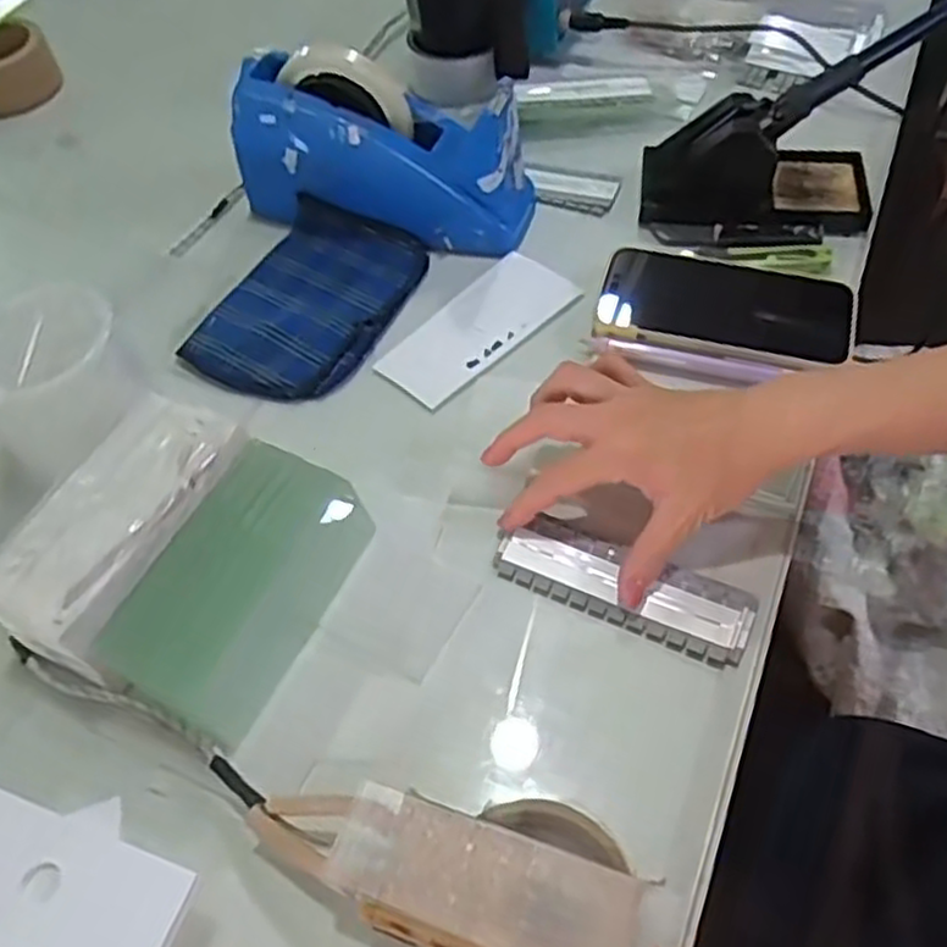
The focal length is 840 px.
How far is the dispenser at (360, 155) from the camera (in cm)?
59.7
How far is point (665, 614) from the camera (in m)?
0.443
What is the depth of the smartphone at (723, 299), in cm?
54.5
